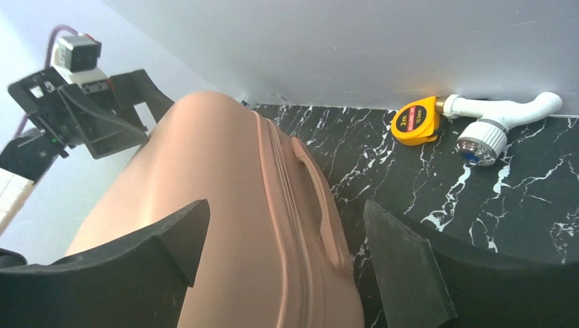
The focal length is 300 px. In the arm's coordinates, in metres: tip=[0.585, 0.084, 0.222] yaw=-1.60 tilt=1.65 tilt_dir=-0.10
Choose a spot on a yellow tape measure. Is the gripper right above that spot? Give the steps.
Yellow tape measure: at (418, 120)
Going straight down, the gripper lands at: (444, 310)
Error right in the image ≈ 0.057 m (measured parallel to the ground, though from here the point appears left of the landing spot)
Error up in the image ≈ 0.197 m
Image right, in the arm's axes = (cos(yaw), sin(yaw)) = (cos(-1.60), sin(-1.60)) = (-0.029, -1.000)
Image up, in the arm's axes = (-sin(yaw), cos(yaw)) = (1.000, -0.029)
Move = error right × image right + error up × image up = 0.057 × (-0.029, -1.000) + 0.197 × (1.000, -0.029) = (0.195, -0.063) m
New position = tip + move = (0.585, 0.084) + (0.195, -0.063) = (0.780, 0.021) m
Distance to move = √(0.195² + (-0.063)²) = 0.205 m
Lined up (within 0.02 m)? 0.205 ≥ 0.02, so no
